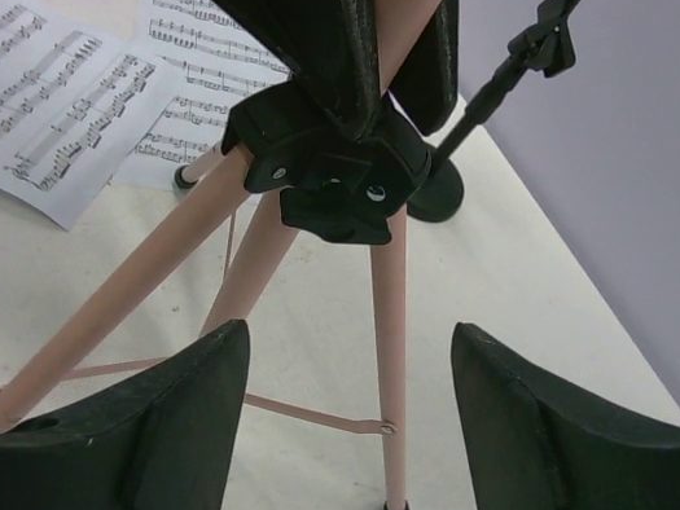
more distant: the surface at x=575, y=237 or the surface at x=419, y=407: The surface at x=575, y=237
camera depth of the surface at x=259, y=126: 136 mm
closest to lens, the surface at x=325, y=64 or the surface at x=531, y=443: The surface at x=531, y=443
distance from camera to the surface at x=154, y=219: 420 mm
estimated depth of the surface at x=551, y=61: 409 mm
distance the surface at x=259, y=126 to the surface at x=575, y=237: 600 mm
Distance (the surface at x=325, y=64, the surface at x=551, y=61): 349 mm
